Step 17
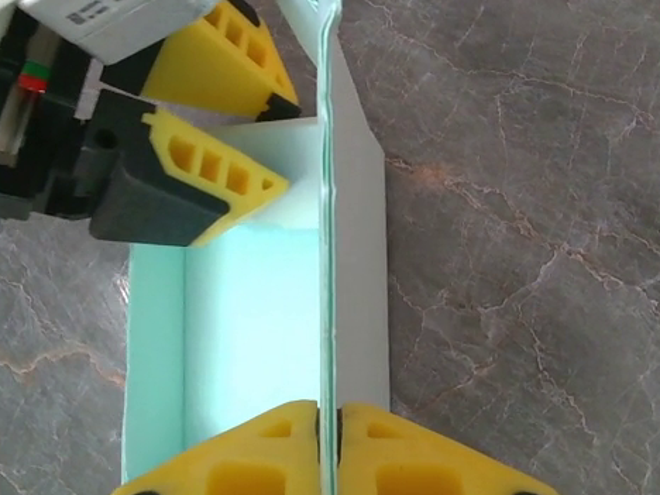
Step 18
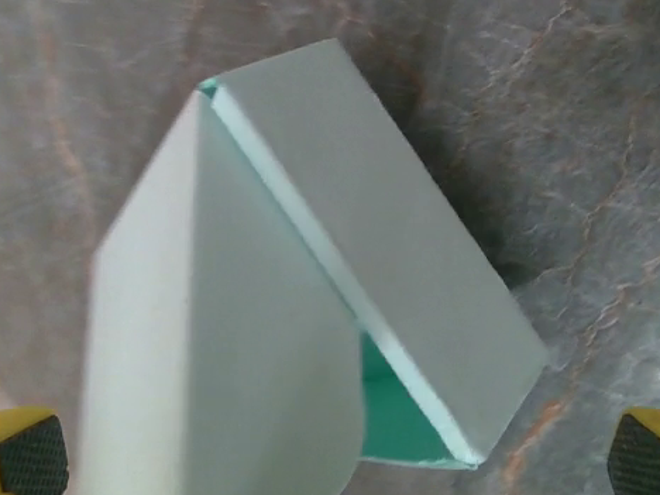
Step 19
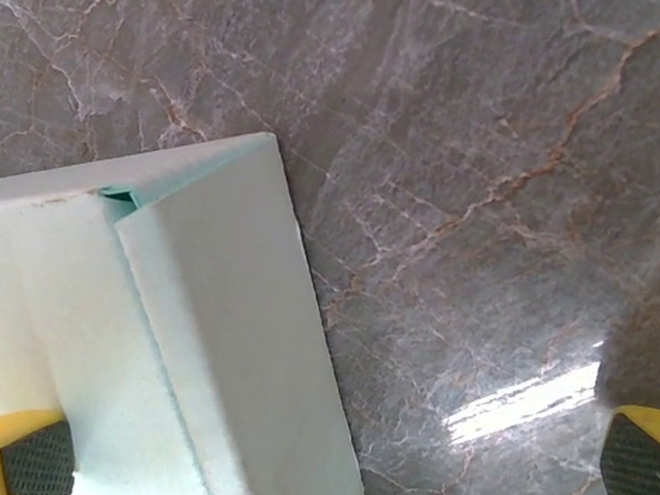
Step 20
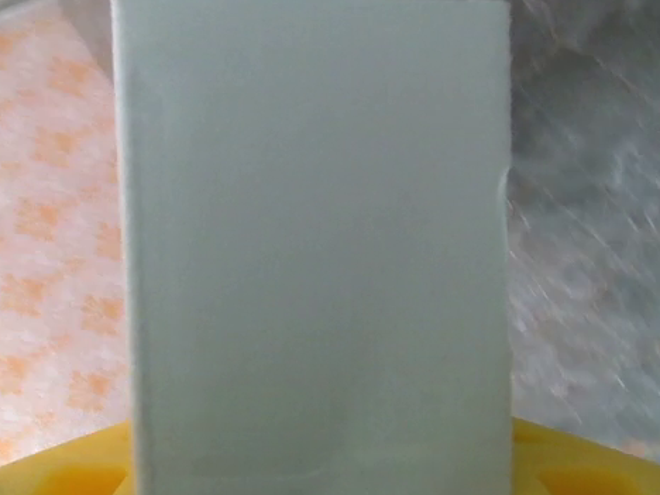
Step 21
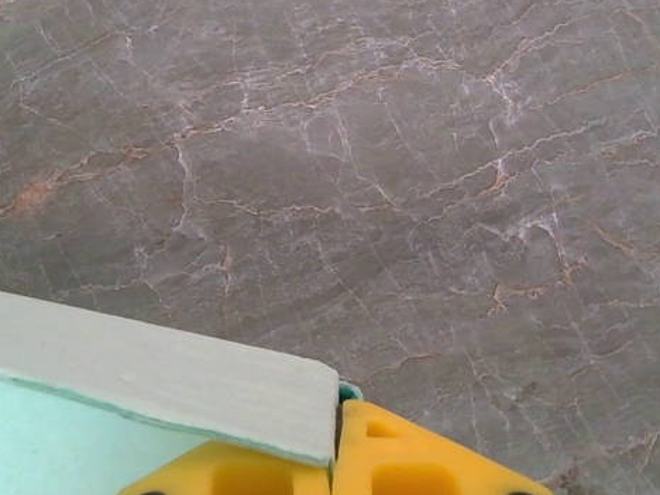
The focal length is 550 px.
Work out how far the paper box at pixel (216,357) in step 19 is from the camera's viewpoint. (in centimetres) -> 8.1 cm
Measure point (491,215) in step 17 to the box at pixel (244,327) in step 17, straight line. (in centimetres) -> 11.5 cm
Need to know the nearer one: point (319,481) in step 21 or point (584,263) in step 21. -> point (319,481) in step 21
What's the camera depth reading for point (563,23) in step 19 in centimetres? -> 7.9 cm
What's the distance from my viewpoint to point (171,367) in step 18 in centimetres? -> 10.5 cm
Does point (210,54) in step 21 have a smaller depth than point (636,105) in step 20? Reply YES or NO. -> NO
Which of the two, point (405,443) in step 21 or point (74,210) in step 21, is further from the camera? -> point (74,210) in step 21
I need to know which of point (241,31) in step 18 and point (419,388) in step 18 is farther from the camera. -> point (241,31) in step 18
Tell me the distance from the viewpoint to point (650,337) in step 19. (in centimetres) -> 9.3 cm
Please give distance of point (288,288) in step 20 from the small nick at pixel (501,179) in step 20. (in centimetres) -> 2.6 cm
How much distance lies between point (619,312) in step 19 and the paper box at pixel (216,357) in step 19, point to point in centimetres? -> 6.7 cm
